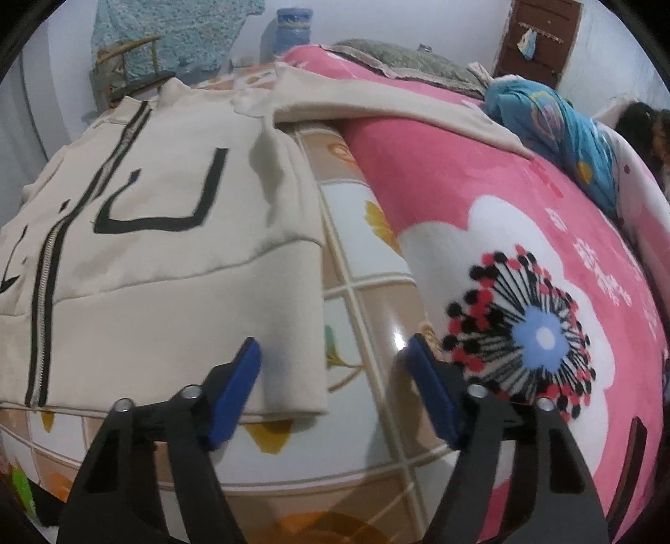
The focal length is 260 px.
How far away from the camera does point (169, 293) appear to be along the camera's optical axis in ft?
0.47

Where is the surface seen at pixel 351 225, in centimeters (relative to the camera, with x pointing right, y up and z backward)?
(1.2, 3.5, -17.2)

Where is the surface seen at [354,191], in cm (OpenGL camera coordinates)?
(1.8, 6.8, -19.6)

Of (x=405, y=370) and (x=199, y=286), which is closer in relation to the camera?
(x=405, y=370)

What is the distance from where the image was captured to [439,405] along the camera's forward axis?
76mm

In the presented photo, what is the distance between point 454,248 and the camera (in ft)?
0.53

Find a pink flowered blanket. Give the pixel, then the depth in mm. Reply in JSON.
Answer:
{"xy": [503, 260], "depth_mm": 146}

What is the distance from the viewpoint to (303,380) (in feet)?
0.34

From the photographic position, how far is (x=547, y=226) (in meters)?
0.19

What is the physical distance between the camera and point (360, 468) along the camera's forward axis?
9.4 centimetres

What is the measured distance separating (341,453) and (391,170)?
0.701 ft

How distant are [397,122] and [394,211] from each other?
0.455 feet

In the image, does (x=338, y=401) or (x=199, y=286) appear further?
(x=199, y=286)

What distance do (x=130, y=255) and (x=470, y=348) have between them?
0.25 m

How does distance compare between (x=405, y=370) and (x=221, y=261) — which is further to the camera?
(x=221, y=261)

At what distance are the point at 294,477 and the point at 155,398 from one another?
0.287ft

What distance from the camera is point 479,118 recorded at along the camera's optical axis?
292 mm

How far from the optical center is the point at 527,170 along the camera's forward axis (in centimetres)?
25.8
